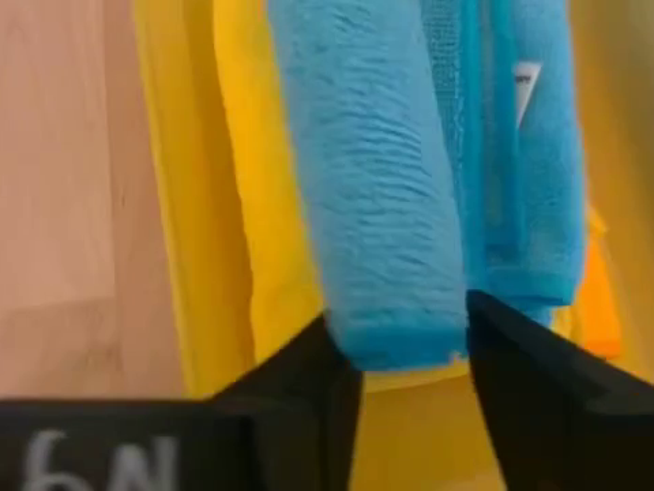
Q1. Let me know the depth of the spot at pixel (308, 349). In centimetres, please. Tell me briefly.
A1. Estimated at 7.5 cm.

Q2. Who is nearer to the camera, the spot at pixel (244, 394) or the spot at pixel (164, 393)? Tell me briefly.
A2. The spot at pixel (244, 394), I think.

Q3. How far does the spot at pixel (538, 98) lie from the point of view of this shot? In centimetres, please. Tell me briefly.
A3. 11.7 cm, roughly.

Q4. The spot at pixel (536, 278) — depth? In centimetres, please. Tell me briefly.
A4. Roughly 10.9 cm from the viewpoint.

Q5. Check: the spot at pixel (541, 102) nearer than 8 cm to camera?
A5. no

